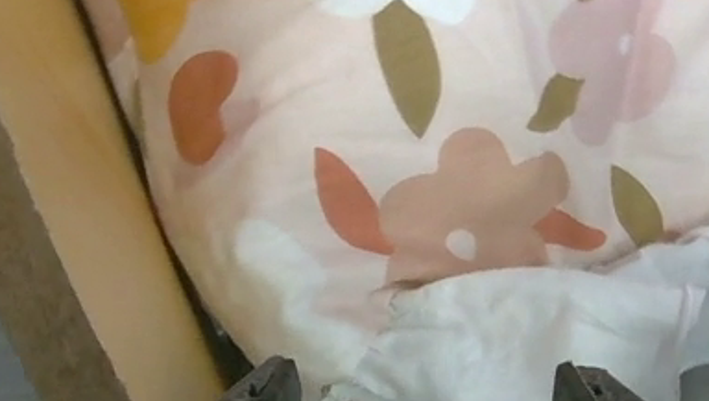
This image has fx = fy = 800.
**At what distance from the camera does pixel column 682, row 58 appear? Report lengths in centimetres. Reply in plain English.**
Looks like 27.1 centimeters.

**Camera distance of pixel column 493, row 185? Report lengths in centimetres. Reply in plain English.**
24.8 centimeters.

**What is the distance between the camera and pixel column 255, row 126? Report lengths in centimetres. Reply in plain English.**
I'd say 23.5 centimeters.

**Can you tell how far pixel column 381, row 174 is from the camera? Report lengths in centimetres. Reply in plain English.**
Maybe 23.8 centimeters.

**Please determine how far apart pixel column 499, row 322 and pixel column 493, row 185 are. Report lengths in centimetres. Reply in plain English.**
They're about 4.3 centimeters apart.

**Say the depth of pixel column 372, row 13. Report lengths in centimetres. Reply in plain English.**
I'd say 24.1 centimeters.

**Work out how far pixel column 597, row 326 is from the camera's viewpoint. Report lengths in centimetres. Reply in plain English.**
That's 23.1 centimeters.

